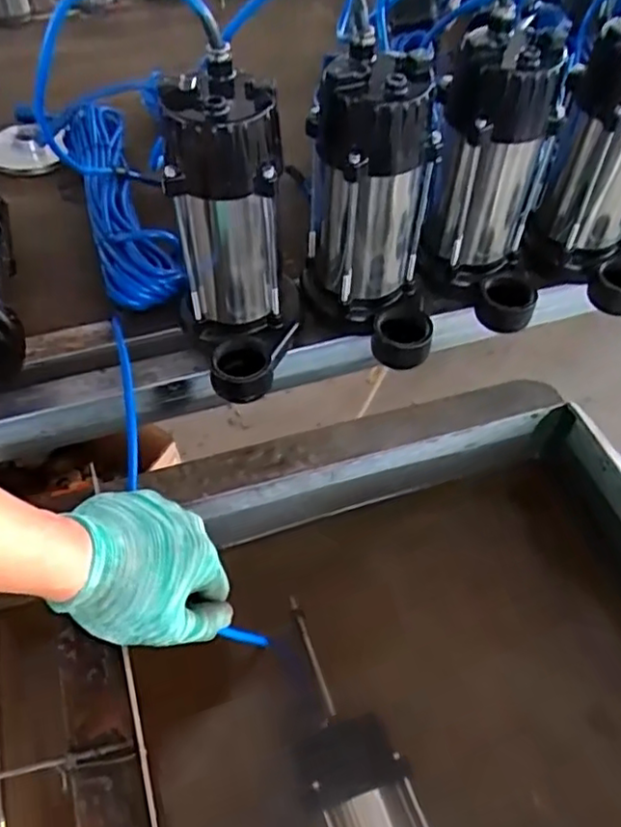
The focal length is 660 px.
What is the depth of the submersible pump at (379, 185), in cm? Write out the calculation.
Endpoints: (364, 2), (354, 323)
Physical size ~ 28.4 cm
Size in the image = sqrt((364 - 354)**2 + (323 - 2)**2) = 321 px
Distance from the camera = focal length * physical size / size in the image = 660 * 28.4 / 321 = 58.4 cm
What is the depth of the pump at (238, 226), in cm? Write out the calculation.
Endpoints: (211, 53), (249, 402)
Physical size ~ 29.5 cm
Size in the image = sqrt((249 - 211)**2 + (402 - 53)**2) = 351 px
Distance from the camera = focal length * physical size / size in the image = 660 * 29.5 / 351 = 55.5 cm
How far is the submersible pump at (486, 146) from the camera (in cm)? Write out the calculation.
Endpoints: (512, 3), (476, 316)
Physical size ~ 29.1 cm
Size in the image = sqrt((512 - 476)**2 + (316 - 3)**2) = 315 px
Distance from the camera = focal length * physical size / size in the image = 660 * 29.1 / 315 = 61.0 cm
